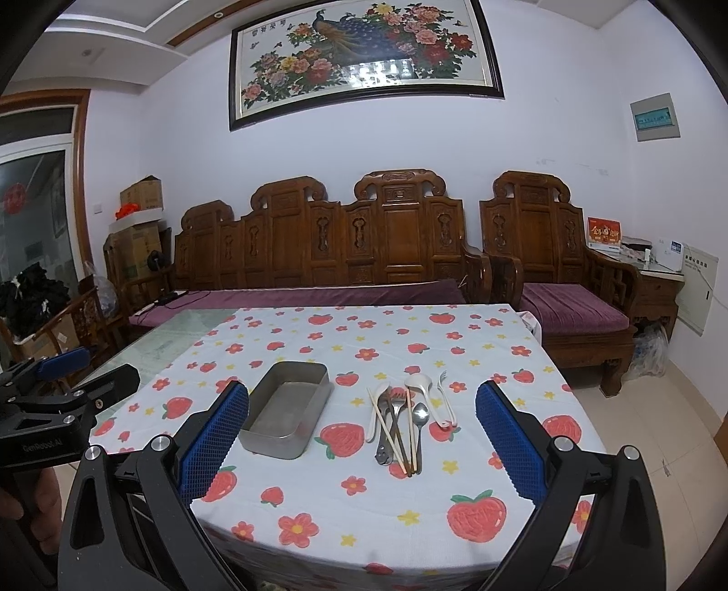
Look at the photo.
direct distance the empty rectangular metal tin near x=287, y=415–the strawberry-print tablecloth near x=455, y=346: 43.2 cm
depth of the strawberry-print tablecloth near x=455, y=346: 67.3 cm
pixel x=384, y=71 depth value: 124.9 cm
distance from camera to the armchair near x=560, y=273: 133.8 cm
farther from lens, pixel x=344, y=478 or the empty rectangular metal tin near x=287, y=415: the empty rectangular metal tin near x=287, y=415
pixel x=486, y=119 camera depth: 126.0 cm
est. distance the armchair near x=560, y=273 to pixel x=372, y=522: 162.9 cm
